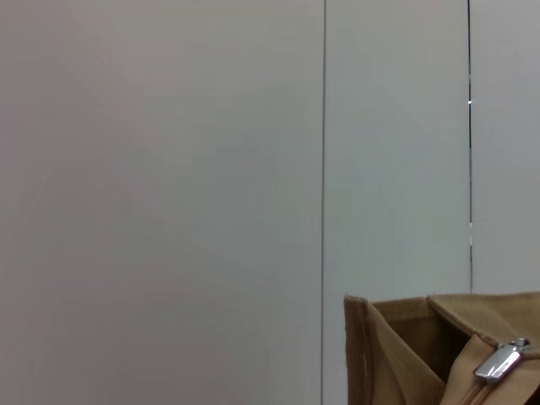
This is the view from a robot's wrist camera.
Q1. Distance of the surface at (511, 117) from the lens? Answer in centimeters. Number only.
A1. 88.4

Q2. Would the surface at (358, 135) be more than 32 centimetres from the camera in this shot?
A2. yes

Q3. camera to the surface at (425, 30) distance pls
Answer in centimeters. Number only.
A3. 82.6

